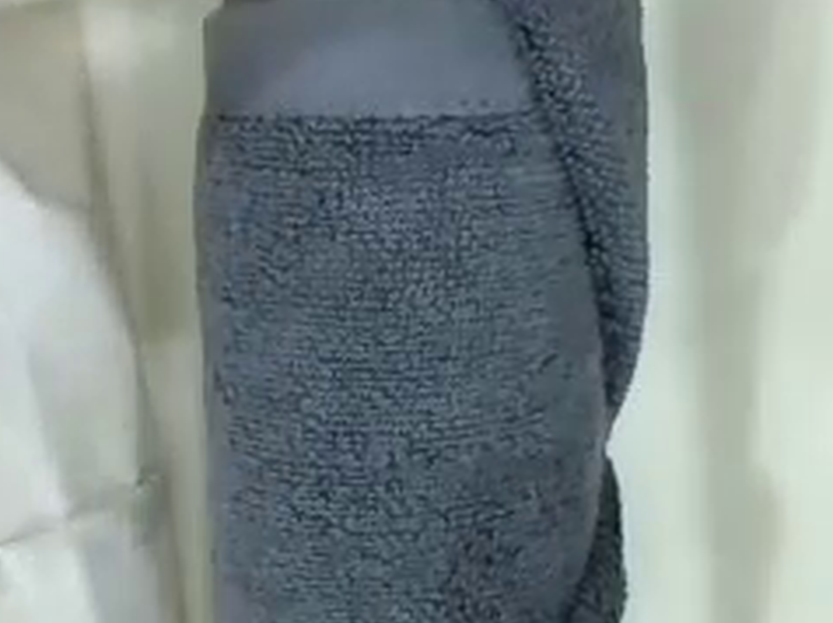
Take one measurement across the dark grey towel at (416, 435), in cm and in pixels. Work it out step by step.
Real span ≈ 7.8 cm
Opposite edges: (208, 435), (610, 435)
Span in the image = 610 - 208 = 402 px
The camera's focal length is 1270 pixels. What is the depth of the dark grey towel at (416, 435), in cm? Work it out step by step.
Distance from the camera = focal length * real span / span in the image = 1270 * 7.8 / 402 = 24.6 cm
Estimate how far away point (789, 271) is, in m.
0.268
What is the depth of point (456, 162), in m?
0.212
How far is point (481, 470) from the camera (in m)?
0.230
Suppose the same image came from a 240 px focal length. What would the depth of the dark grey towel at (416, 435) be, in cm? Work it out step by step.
Distance from the camera = focal length * real span / span in the image = 240 * 7.8 / 402 = 4.7 cm
